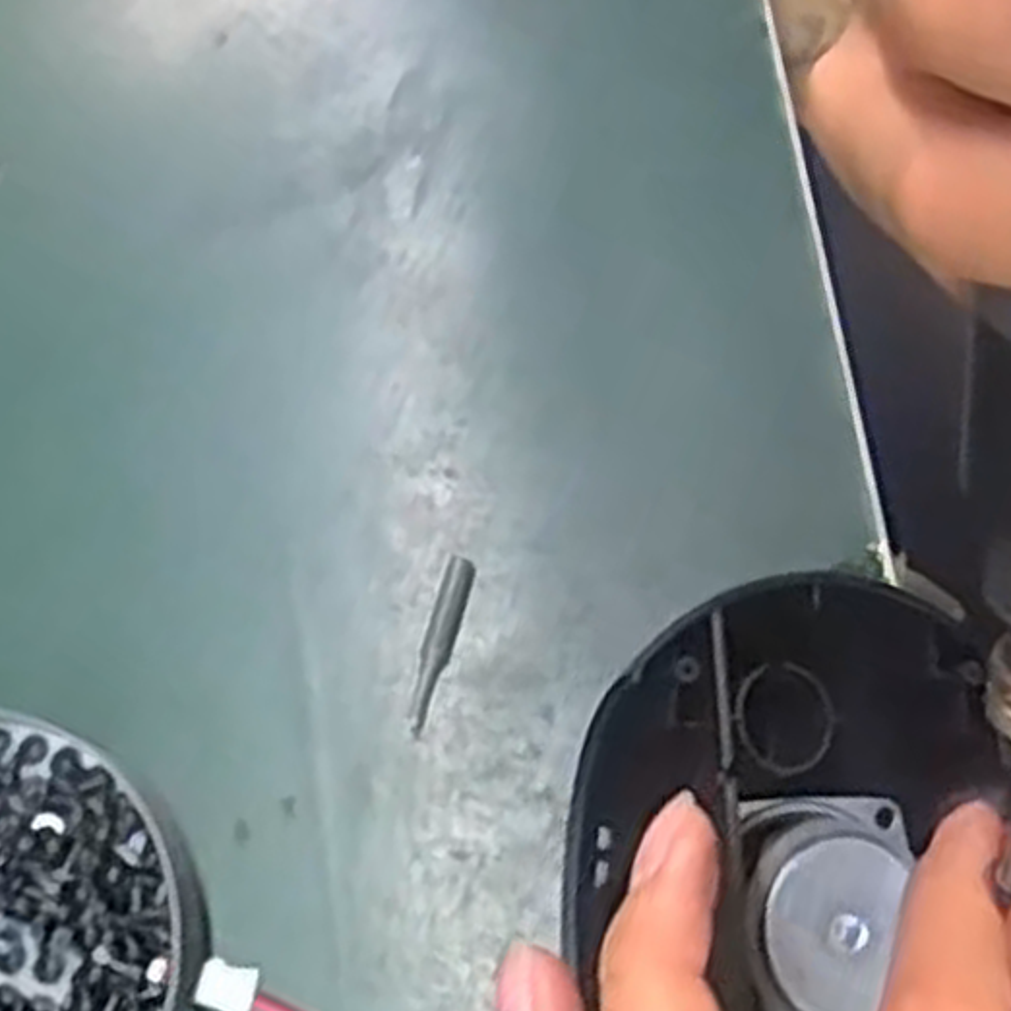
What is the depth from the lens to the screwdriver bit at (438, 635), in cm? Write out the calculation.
Edge pixels: (464, 557), (412, 738)
True size across the line of sight ≈ 4.7 cm
Size in the image = √((464 − 412)² + (738 − 557)²) = 188 px
Focal length ≈ 1440 px
Distance = focal length × true size / size in the image = 1440 × 4.7 / 188 = 36.0 cm
